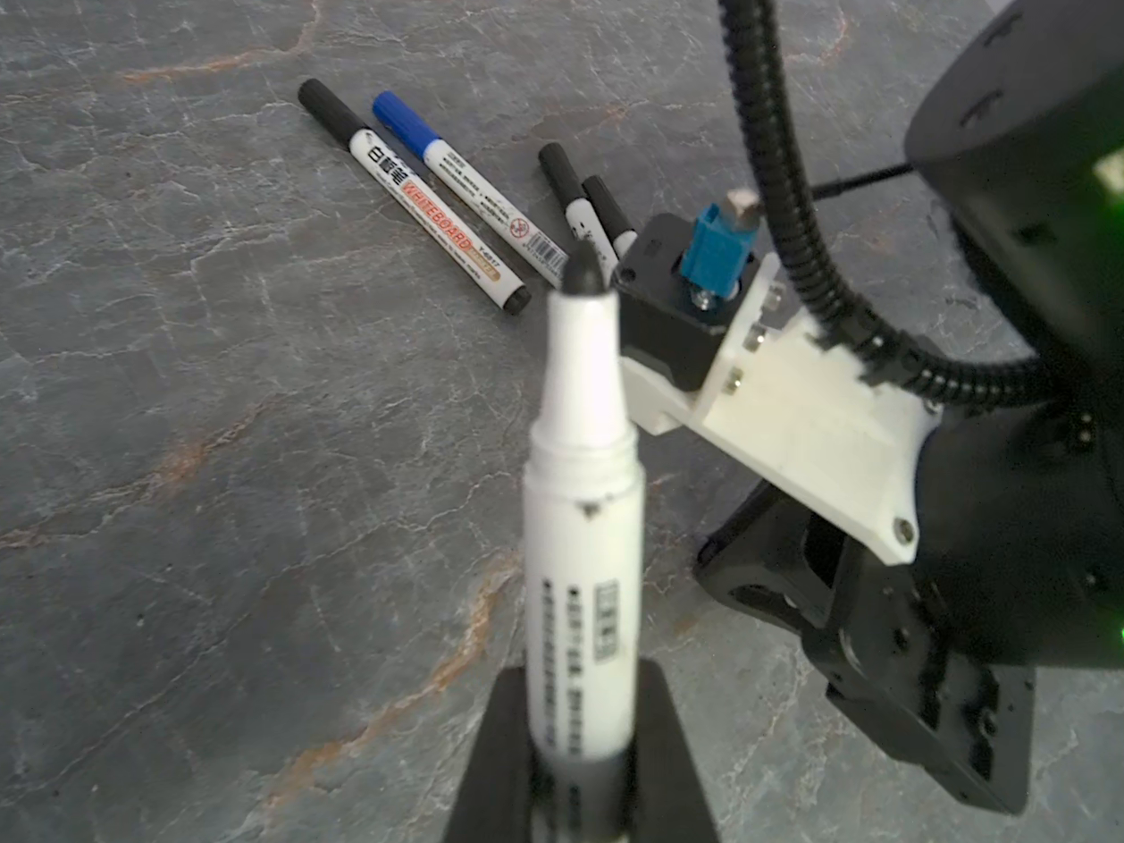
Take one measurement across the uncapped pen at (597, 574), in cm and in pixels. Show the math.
True size ≈ 1.3 cm
Opposite edges: (524, 574), (641, 574)
Apparent size = 641 - 524 = 117 px
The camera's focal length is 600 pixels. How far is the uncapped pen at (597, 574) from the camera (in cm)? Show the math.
Depth = focal length × true size / apparent size = 600 × 1.3 / 117 = 6.7 cm
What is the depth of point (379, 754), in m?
0.188
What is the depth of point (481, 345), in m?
0.259
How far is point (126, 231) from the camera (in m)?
0.233
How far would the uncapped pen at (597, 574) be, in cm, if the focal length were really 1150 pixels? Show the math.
Depth = focal length × true size / apparent size = 1150 × 1.3 / 117 = 12.8 cm
